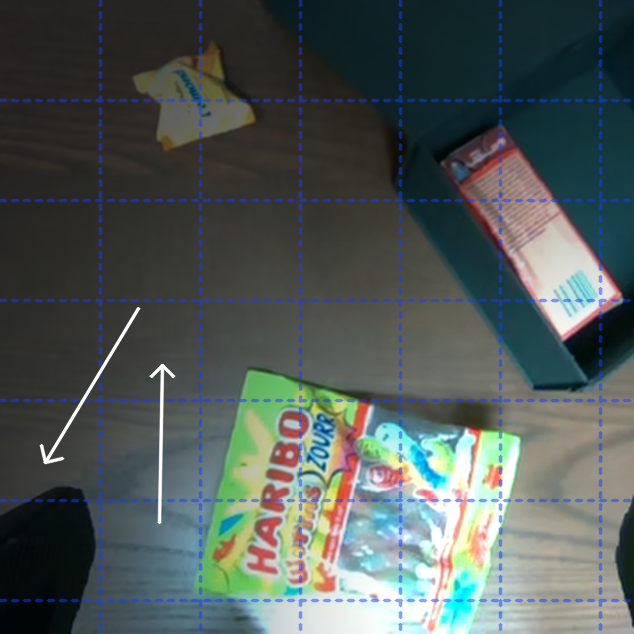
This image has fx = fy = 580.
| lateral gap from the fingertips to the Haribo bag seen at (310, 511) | Left 1 inch |
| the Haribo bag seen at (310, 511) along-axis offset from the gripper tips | 8 inches |
